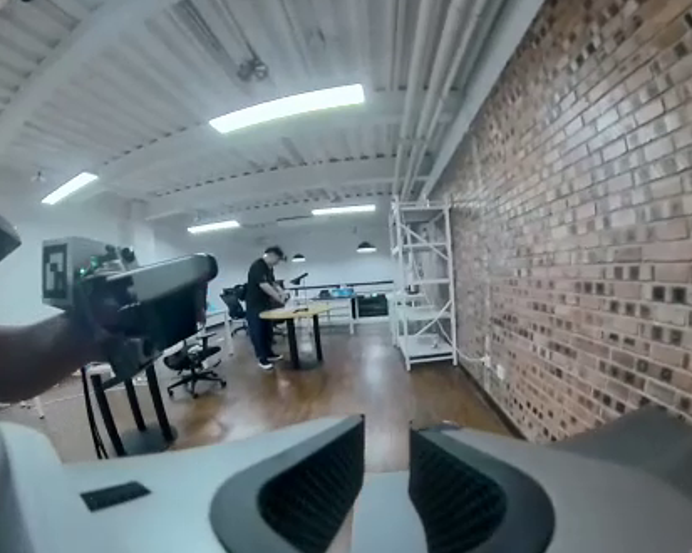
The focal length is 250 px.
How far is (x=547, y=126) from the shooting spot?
879mm

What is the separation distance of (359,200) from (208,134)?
2967 millimetres

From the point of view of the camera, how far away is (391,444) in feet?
5.031

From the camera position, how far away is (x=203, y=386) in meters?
2.835

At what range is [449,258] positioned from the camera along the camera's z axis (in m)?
2.731

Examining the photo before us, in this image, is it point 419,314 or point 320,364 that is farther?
point 320,364

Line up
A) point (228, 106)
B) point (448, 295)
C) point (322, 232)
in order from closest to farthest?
1. point (228, 106)
2. point (448, 295)
3. point (322, 232)

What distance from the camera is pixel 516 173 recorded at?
122.7cm

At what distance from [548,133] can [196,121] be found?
3325mm

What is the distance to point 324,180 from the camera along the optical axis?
4.187 m

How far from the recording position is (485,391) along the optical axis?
73.42 inches

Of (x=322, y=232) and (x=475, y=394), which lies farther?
(x=322, y=232)

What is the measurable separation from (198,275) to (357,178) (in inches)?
165.91

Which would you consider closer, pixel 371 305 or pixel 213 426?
pixel 213 426

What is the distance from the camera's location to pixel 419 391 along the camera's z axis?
2.256 metres

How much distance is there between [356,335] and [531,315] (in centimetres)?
379.6

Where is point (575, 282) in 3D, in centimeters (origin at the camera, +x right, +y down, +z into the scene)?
(97.8, 1.3, 81.1)

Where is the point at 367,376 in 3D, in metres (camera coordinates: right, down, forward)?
(0.238, 1.174, 2.806)

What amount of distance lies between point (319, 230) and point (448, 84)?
13.128 feet

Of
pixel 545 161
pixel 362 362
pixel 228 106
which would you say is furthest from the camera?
pixel 362 362

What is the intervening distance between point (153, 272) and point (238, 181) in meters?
4.936

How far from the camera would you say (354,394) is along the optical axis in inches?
94.24

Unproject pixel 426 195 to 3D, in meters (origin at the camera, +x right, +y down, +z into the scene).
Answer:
(1.328, -1.393, 3.995)
